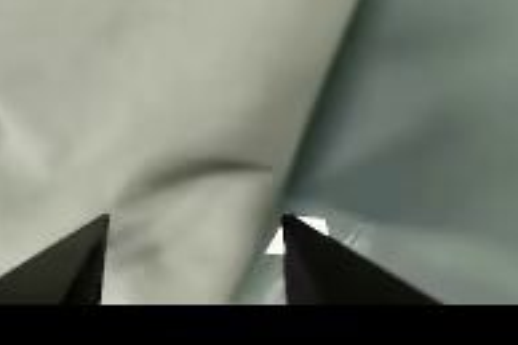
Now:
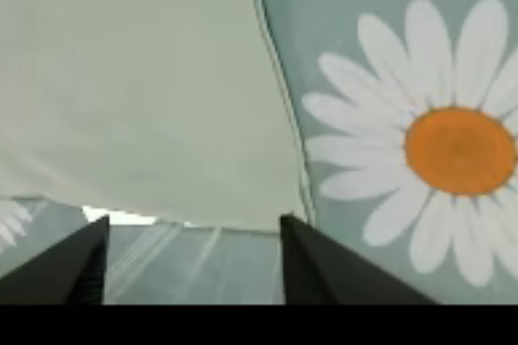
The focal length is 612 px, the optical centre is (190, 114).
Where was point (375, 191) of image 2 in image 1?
out of view
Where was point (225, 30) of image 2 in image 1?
out of view
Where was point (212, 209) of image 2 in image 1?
out of view
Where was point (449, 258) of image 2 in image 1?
out of view
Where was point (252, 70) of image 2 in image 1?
out of view
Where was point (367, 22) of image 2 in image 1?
out of view
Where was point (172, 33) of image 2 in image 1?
out of view
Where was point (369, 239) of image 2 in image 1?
out of view
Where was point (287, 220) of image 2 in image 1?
on the gripper
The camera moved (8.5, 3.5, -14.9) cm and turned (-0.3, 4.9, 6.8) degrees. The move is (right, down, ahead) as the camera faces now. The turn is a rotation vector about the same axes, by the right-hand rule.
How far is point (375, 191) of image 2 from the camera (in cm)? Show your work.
In image 1: out of view, so can't triangulate
Estimated depth: about 24.6 cm
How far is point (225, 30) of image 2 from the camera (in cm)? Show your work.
In image 1: out of view, so can't triangulate
Estimated depth: about 25.0 cm
